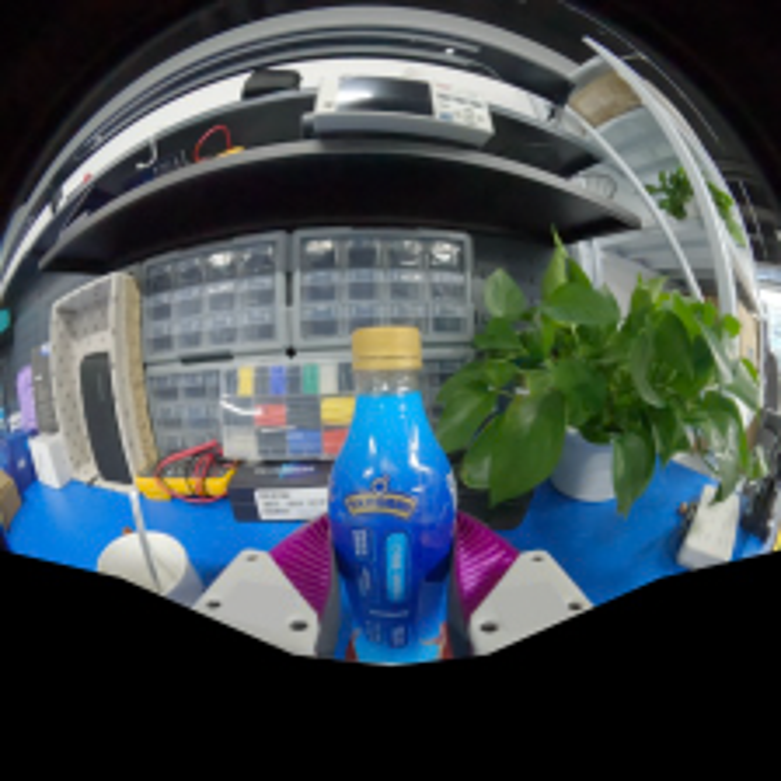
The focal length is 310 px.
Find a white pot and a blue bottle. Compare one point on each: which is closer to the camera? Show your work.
White pot: at (584, 472), depth: about 32.0 cm
Blue bottle: at (392, 503), depth: about 9.6 cm
Comparison: 9.6 < 32.0
Closer to the camera: blue bottle
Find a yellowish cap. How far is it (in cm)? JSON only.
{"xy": [392, 346], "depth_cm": 10.3}
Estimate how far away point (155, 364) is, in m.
0.389
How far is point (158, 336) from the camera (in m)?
0.384
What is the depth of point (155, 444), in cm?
40.0
